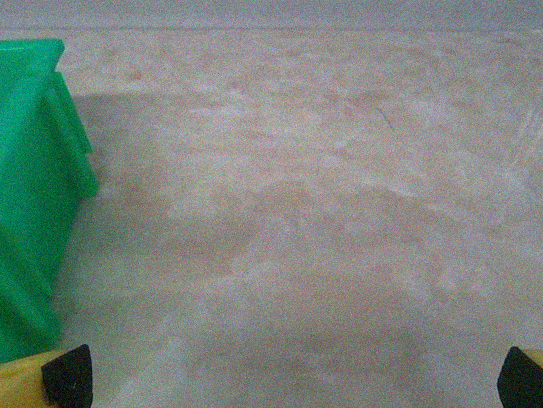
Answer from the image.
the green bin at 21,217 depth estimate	17.4 centimeters
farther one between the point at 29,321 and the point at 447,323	the point at 447,323
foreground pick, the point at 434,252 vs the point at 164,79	the point at 434,252
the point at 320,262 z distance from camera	21.8 centimeters
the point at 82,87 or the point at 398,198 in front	the point at 398,198
